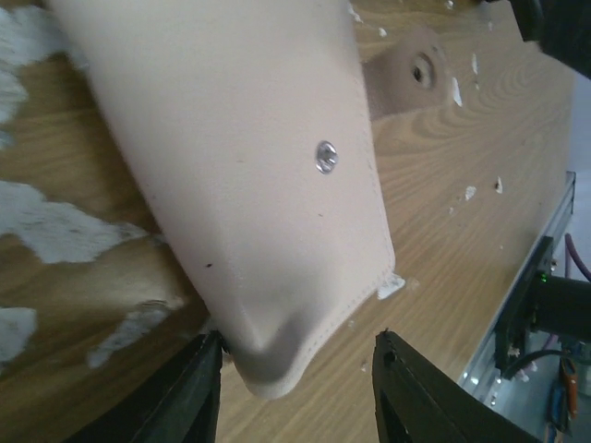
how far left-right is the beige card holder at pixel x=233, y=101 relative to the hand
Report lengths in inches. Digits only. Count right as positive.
-0.6
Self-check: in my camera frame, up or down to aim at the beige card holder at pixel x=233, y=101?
up
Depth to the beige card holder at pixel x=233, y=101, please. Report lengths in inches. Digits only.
3.1
